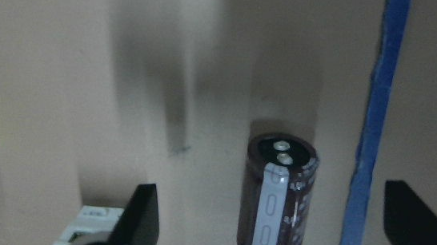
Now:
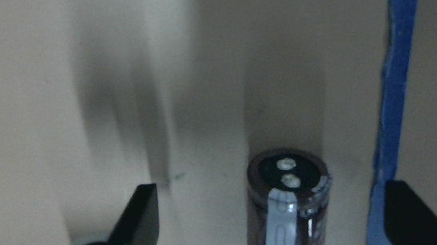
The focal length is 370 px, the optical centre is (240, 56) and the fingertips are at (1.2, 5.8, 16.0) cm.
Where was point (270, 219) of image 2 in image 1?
[264, 188]
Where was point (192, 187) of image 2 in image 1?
[196, 160]
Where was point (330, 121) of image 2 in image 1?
[323, 113]
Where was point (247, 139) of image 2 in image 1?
[249, 123]
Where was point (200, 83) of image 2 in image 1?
[216, 68]
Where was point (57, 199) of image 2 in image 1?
[74, 159]
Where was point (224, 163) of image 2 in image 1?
[227, 141]
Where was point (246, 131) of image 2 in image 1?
[250, 116]
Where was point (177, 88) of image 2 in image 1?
[196, 70]
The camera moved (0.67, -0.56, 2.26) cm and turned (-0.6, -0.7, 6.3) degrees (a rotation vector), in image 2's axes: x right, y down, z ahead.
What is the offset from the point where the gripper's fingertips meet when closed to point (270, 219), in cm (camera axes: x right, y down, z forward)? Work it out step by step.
Same point in image 1: (264, 188)
Lens distortion: small
With the camera's turn undone = (264, 188) rotated by (0.6, 0.7, -6.3) degrees = (283, 180)
Disparity in y = 180 − 219 = -39 px
Pixels from centre = 180 − 56 = 124 px
Depth = (focal length × move down − pixels from centre × move ahead) / disparity = (370 × (-0.56) − 124 × 2.26) / (-39) = (-207.2 − 280.24) / (-39) = -487.44 / (-39) = 12.5 cm
Right of the camera = (x − centre x) × depth / focal length = (270 − 240) × 12.5 / 370 = 1.0 cm
Down from the camera = (y − centre y) × depth / focal length = (219 − 56) × 12.5 / 370 = 5.5 cm
From the fingertips = (right, down, depth) − fingertips = (1.0, 5.5, 12.5) − (1.2, 5.8, 16.0) = (-0.2, -0.3, -3.5) cm
Would the fingertips close on that exact spot? maybe
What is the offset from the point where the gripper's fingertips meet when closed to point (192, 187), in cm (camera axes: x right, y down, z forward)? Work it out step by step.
Same point in image 1: (196, 160)
Lens distortion: small
With the camera's turn undone = (196, 160) rotated by (0.6, 0.7, -6.3) degrees = (212, 160)
Disparity in y = 160 − 187 = -27 px
Pixels from centre = 160 − 56 = 104 px
Depth = (focal length × move down − pixels from centre × move ahead) / disparity = (370 × (-0.56) − 104 × 2.26) / (-27) = (-207.2 − 235.04) / (-27) = -442.24 / (-27) = 16.4 cm
Right of the camera = (x − centre x) × depth / focal length = (192 − 240) × 16.4 / 370 = -2.1 cm
Down from the camera = (y − centre y) × depth / focal length = (187 − 56) × 16.4 / 370 = 5.8 cm
From the fingertips = (right, down, depth) − fingertips = (-2.1, 5.8, 16.4) − (1.2, 5.8, 16.0) = (-3.3, 0.0, 0.4) cm
Would the fingertips close on that exact spot? maybe
